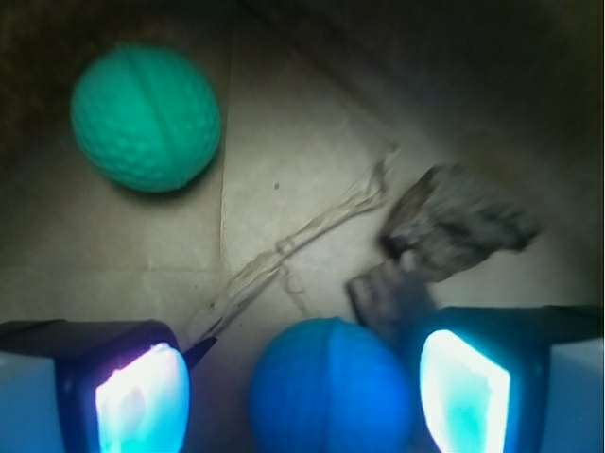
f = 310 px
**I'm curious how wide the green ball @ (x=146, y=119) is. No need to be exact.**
4 centimetres or so.

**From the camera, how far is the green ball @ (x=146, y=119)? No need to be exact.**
7 centimetres from the camera.

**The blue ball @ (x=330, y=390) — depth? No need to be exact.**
6 centimetres from the camera.

